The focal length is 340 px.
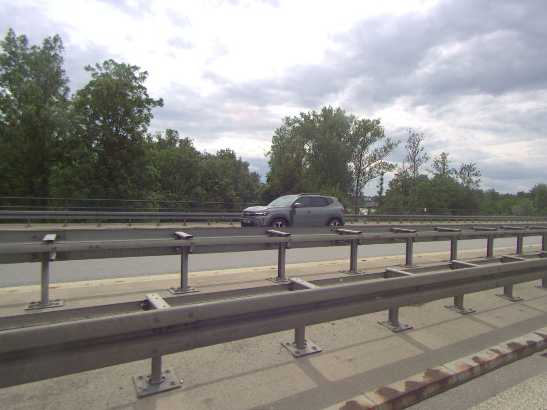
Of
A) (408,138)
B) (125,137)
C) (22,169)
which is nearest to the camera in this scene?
(125,137)

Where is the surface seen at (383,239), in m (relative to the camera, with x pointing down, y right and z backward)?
(0.59, 1.97, -6.12)

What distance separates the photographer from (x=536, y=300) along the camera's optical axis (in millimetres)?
5068

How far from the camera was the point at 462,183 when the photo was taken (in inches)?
2714

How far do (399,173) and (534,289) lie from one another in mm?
77336

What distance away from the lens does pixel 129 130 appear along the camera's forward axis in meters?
22.4

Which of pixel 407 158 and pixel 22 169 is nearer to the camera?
pixel 22 169

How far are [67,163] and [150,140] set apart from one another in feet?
19.7

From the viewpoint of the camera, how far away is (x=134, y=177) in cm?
2200

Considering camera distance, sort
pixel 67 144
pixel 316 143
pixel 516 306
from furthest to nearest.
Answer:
pixel 316 143
pixel 67 144
pixel 516 306

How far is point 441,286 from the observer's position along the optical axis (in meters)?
3.74

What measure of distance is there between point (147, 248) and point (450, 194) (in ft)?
248

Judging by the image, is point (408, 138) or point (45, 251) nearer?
point (45, 251)

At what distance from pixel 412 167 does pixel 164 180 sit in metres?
61.5

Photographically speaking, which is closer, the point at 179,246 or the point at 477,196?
the point at 179,246

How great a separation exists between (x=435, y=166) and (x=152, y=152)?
69293mm

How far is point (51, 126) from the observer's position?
2261 centimetres

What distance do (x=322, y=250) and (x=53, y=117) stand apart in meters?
23.6

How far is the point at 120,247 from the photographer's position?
3703 millimetres

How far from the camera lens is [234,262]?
579 cm

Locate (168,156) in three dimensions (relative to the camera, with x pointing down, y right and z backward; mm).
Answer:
(-5027, -11295, -35690)

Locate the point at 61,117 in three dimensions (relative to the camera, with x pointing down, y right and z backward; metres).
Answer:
(-5.97, -15.07, -23.37)

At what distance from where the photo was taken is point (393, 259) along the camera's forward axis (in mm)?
6174
